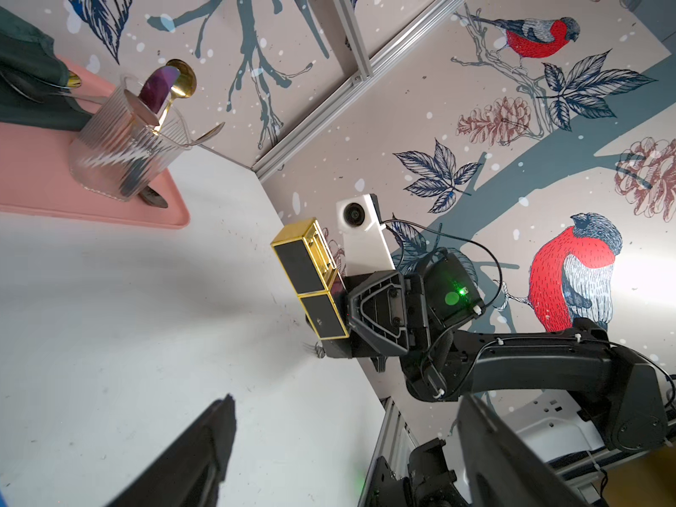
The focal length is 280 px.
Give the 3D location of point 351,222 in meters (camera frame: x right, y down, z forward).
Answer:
(0.013, -0.028, 0.273)

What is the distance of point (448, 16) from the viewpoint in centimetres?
72.4

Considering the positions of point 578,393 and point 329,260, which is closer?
point 329,260

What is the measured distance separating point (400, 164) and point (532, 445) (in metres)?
0.62

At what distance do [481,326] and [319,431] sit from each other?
1.572 feet

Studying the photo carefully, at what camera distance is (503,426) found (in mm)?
77

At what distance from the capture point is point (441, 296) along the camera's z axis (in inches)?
12.18

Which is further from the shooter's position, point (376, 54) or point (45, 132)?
point (376, 54)

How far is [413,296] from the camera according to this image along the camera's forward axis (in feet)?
0.84

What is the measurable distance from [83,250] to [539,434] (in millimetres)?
573

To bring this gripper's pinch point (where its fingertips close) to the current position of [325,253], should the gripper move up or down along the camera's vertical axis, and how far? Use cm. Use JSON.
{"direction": "up", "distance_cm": 4.9}

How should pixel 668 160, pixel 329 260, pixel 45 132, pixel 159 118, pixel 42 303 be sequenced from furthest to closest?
1. pixel 668 160
2. pixel 45 132
3. pixel 159 118
4. pixel 42 303
5. pixel 329 260

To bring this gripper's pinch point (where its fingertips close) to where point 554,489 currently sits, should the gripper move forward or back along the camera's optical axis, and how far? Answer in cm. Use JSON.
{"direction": "back", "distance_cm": 3.7}

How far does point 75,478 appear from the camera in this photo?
0.21 metres

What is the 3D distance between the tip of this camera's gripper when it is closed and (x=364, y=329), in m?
0.10

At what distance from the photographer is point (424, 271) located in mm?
332

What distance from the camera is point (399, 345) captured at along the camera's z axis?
0.23 m

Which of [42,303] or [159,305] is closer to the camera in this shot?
[42,303]

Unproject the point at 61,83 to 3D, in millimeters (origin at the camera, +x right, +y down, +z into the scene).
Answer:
(-353, -204, 372)

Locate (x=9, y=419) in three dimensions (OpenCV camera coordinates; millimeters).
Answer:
(-223, 106, 204)

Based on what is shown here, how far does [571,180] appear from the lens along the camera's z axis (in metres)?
0.64

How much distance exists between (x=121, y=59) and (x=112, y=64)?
0.02 m

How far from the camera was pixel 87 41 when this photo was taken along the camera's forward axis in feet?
1.43

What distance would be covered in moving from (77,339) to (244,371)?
0.628 feet

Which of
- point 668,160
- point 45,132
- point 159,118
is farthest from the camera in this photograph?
point 668,160

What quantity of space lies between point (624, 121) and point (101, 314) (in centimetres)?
98.6

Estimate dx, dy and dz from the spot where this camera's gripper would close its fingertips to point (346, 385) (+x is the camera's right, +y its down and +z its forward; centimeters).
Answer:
(1.6, 21.5, 51.9)
